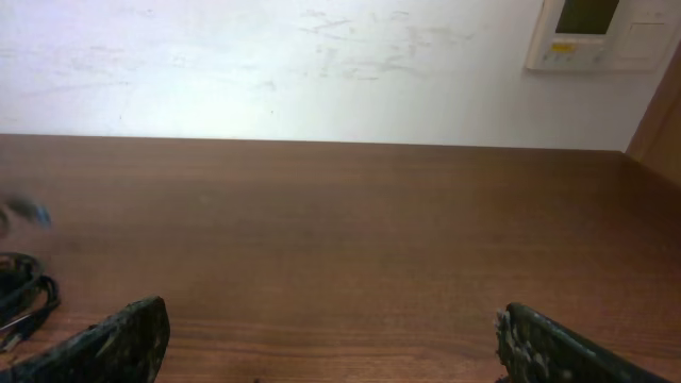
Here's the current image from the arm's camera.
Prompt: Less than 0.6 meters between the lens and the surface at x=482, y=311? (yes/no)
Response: Yes

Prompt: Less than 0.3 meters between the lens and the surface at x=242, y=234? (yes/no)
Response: No

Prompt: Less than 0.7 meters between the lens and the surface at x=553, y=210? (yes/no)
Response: Yes

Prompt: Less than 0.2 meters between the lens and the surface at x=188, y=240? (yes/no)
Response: No

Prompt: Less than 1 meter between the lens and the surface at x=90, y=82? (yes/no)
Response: Yes

